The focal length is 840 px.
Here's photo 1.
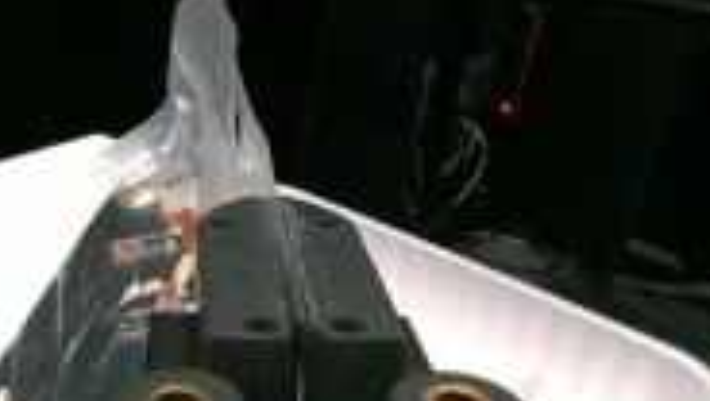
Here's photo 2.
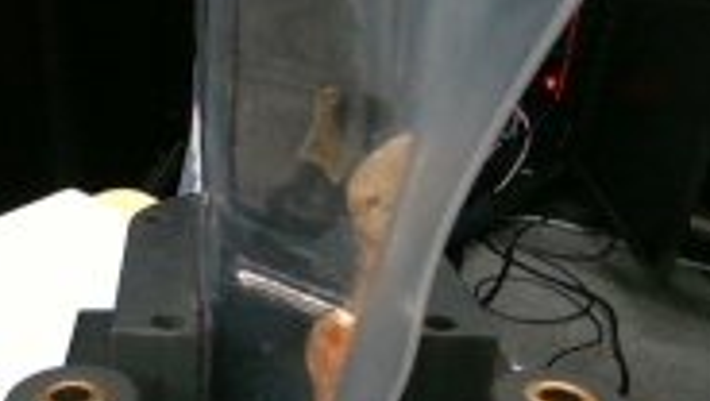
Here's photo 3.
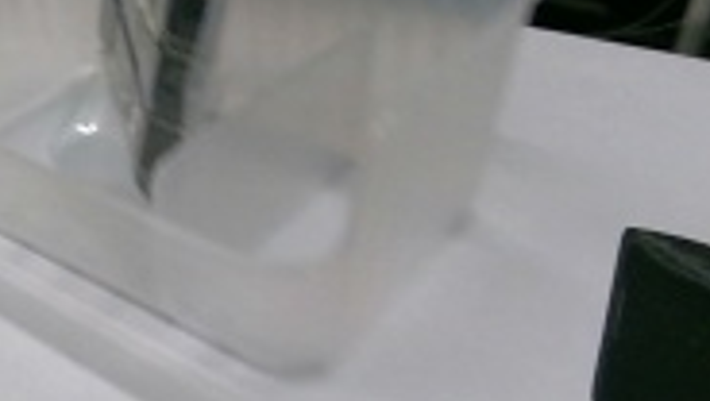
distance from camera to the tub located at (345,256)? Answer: 0.23 m
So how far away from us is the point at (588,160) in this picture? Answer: 0.37 m
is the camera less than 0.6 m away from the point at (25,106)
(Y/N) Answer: Y
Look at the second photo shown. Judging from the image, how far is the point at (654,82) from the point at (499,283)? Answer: 0.50 m
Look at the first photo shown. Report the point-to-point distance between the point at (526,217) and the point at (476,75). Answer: 0.43 m
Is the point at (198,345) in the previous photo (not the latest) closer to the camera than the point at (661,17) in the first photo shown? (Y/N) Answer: Y
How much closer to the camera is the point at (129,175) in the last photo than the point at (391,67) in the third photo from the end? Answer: 1.36 m
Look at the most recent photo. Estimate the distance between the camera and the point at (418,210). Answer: 0.27 m
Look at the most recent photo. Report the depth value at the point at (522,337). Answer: 0.28 m
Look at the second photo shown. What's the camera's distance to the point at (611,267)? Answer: 1.99 m
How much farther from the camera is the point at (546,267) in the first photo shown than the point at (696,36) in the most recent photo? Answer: 0.51 m
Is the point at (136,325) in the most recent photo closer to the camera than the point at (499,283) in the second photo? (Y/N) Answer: Y
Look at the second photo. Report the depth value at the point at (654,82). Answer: 1.76 m
